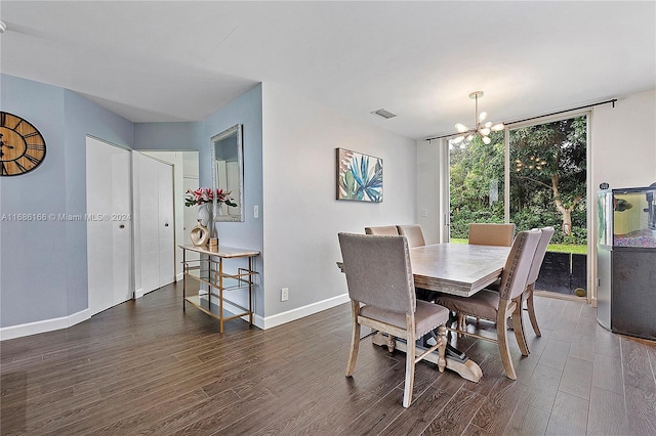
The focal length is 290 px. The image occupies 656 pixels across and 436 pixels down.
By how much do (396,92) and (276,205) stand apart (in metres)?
1.72

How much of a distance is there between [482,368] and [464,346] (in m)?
0.33

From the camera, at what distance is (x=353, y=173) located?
372 cm

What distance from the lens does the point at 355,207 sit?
3818 mm

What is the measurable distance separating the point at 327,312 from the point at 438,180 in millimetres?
2893

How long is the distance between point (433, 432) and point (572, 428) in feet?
2.29

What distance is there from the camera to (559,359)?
2.12 metres

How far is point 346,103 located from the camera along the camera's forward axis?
335cm

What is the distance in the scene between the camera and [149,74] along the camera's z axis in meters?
2.59

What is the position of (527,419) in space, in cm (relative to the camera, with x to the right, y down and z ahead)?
(105, 106, 152)

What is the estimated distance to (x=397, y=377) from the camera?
1.93 metres

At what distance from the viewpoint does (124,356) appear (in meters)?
2.24

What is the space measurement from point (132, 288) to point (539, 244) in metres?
4.57

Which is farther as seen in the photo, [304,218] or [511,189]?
[511,189]

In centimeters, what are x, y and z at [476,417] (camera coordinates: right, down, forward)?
(79, 106, 155)

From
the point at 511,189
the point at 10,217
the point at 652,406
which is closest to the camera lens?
the point at 652,406

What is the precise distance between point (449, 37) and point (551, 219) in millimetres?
3040

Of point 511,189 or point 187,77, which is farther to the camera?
point 511,189

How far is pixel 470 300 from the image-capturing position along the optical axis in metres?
2.06

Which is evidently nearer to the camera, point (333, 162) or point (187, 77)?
point (187, 77)

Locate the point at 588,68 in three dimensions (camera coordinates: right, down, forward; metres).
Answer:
(2.28, -1.31, 2.54)

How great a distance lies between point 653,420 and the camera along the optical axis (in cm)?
150

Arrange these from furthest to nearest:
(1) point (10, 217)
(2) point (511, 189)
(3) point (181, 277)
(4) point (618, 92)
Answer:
(3) point (181, 277) → (2) point (511, 189) → (4) point (618, 92) → (1) point (10, 217)
